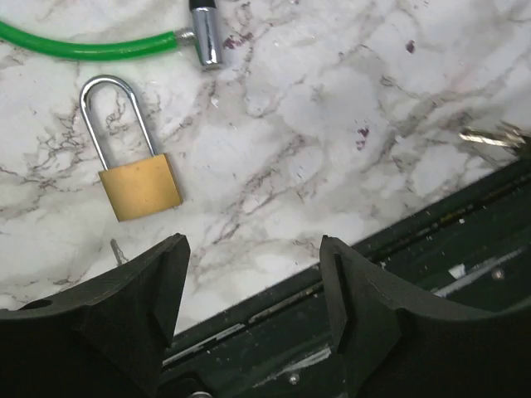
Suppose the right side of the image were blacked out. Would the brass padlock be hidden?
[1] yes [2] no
[2] no
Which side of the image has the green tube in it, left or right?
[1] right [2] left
[2] left
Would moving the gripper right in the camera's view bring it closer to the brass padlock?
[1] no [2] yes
[1] no
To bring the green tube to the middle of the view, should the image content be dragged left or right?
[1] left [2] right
[2] right
